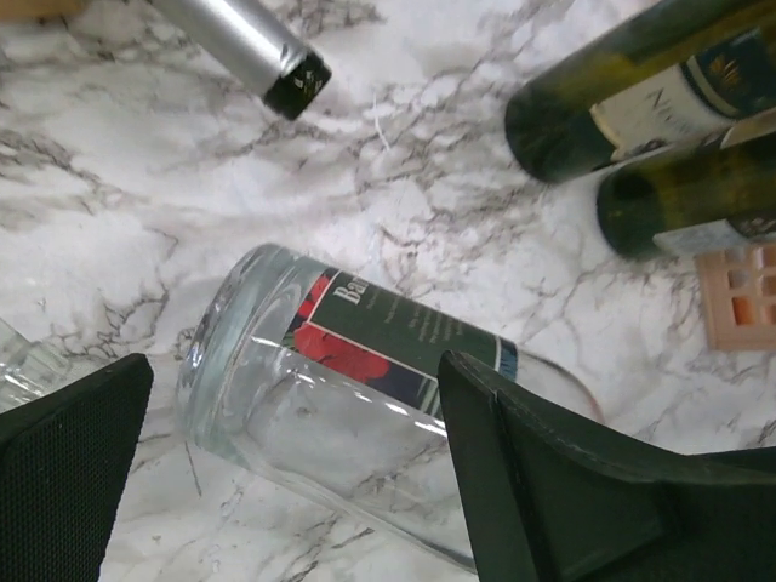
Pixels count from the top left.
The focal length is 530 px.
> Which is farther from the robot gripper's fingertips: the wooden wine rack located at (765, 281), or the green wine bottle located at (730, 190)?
the wooden wine rack
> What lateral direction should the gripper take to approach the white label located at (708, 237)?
right
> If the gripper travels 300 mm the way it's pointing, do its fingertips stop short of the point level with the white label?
nope
